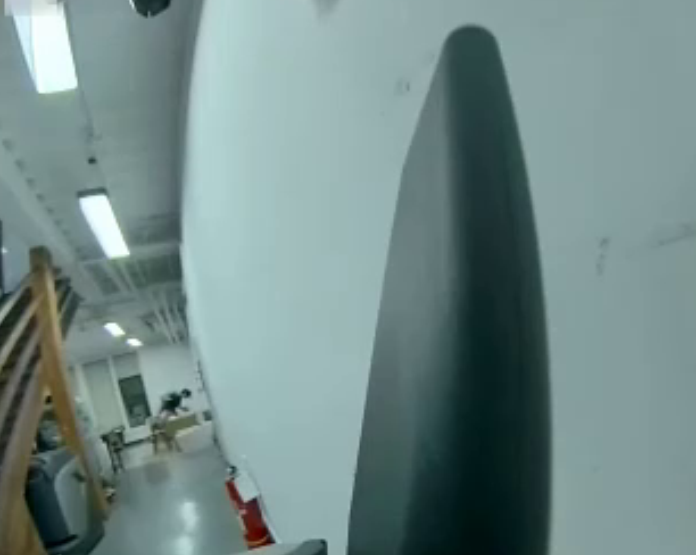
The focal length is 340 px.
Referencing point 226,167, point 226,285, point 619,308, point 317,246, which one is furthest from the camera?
point 226,285

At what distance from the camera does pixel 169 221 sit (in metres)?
3.184

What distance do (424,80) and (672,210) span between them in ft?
0.546

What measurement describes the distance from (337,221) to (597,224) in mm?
240

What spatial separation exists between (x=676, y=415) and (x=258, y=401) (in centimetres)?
86.6

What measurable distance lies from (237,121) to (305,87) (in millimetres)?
366

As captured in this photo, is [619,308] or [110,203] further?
[110,203]

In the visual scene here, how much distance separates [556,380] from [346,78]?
0.291 m

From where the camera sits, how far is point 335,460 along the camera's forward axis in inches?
16.31

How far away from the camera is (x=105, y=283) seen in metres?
3.580

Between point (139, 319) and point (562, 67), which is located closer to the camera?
point (562, 67)

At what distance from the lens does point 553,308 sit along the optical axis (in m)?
0.145

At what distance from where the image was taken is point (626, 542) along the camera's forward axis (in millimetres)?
98

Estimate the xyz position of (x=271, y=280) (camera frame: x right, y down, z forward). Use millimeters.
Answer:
(-124, 4, 567)

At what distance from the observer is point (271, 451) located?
78.8 centimetres

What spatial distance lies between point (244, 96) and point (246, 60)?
6.5 centimetres

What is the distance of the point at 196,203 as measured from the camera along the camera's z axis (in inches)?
61.07

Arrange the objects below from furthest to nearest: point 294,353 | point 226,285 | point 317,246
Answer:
point 226,285, point 294,353, point 317,246

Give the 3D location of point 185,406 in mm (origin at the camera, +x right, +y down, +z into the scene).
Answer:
(-2395, 1748, 4525)

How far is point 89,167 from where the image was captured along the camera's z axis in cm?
212.0

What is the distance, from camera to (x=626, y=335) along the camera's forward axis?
0.113m

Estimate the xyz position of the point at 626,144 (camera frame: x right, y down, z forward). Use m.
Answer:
(0.106, -0.059, 0.112)
